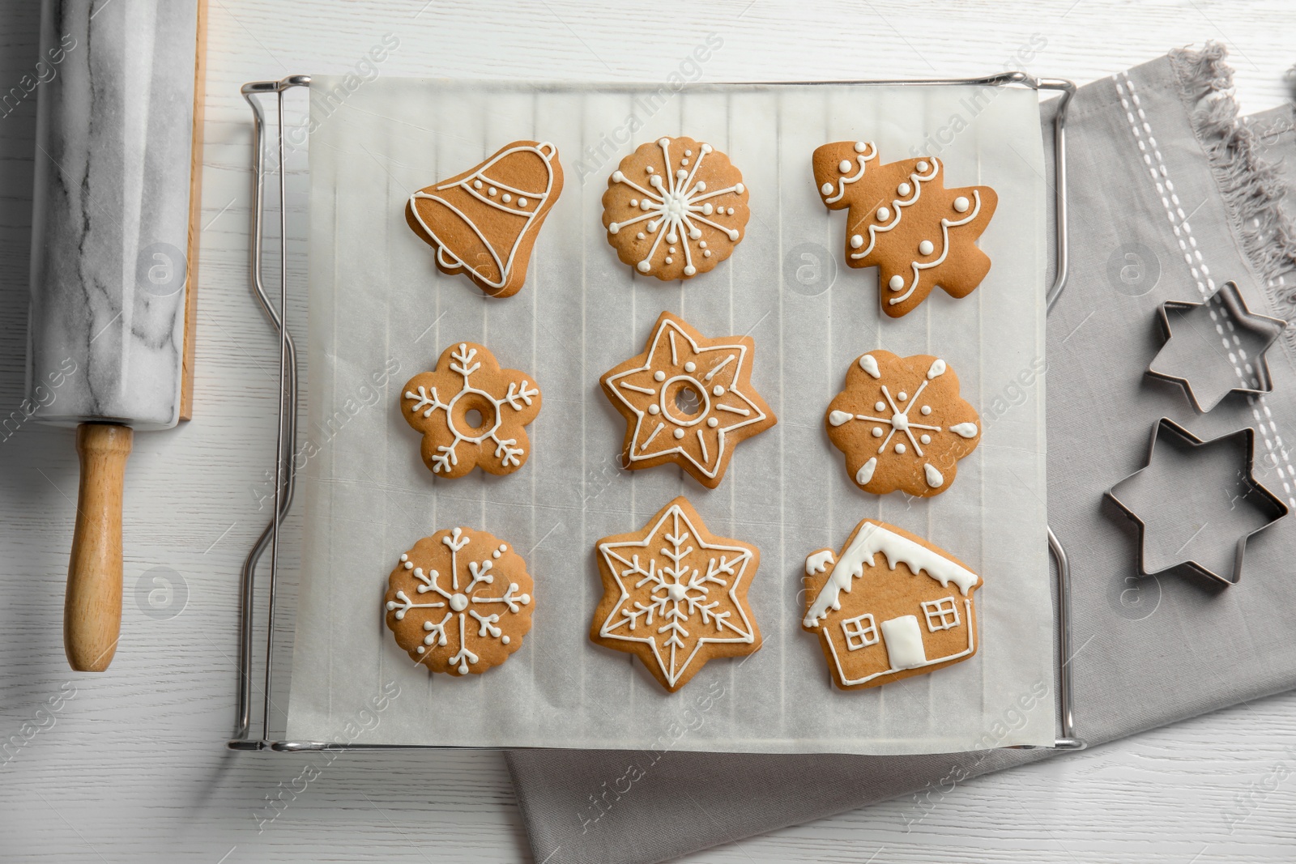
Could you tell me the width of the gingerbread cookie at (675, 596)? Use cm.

I'd estimate 7.9 cm.

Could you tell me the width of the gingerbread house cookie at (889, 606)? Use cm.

I'd estimate 7.5 cm.

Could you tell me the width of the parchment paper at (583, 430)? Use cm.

I'd estimate 32.8 cm.

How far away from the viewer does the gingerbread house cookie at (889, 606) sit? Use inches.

Its depth is about 19.9 in.

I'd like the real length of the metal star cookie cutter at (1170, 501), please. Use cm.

8.6 cm.

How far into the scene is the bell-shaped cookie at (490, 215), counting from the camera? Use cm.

Around 51.2 cm.

